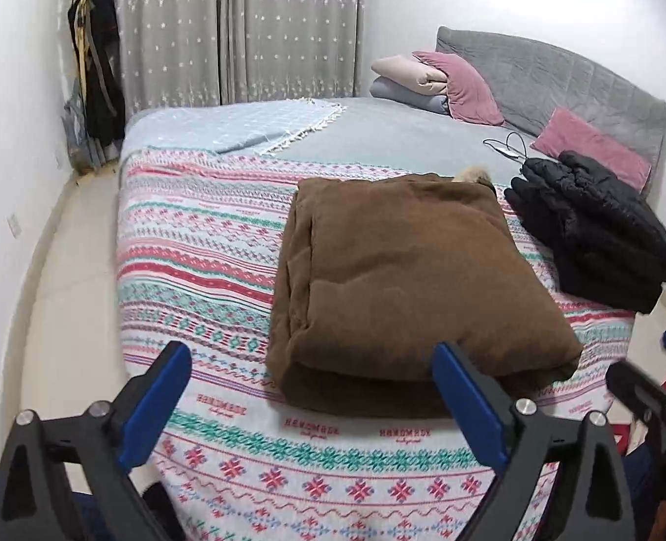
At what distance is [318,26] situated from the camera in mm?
2057

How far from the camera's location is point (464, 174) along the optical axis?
0.441 meters

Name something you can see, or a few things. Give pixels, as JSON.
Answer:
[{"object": "grey headboard", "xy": [564, 70]}]

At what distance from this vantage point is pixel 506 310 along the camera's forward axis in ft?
0.677

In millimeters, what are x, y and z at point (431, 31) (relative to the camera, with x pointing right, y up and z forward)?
(878, 1986, 1834)

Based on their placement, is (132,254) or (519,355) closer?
(519,355)

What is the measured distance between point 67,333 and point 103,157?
1.615m

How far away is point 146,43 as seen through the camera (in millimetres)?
1375

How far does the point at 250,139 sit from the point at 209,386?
72.4 cm

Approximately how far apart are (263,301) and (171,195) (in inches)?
12.49

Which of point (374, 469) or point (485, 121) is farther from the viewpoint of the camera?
point (485, 121)

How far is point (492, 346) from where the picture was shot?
0.183 meters

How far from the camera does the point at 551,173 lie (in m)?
0.448

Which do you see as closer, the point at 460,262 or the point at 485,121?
the point at 460,262

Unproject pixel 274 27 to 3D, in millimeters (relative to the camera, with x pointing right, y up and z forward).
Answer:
(-443, 2026, 1868)

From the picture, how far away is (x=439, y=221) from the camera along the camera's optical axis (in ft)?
1.062

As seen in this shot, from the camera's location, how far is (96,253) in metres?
1.000

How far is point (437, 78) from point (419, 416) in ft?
6.013
